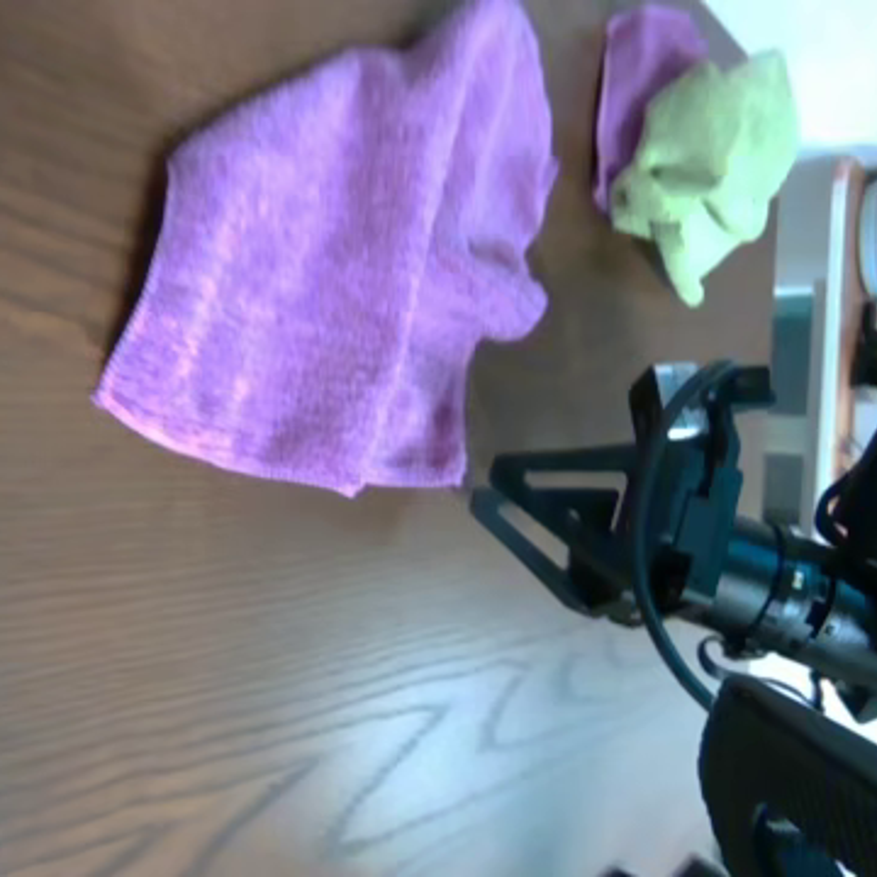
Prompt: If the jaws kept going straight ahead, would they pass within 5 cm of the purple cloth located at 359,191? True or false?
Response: True.

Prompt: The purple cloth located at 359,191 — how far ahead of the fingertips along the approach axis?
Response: Estimated 289 mm.

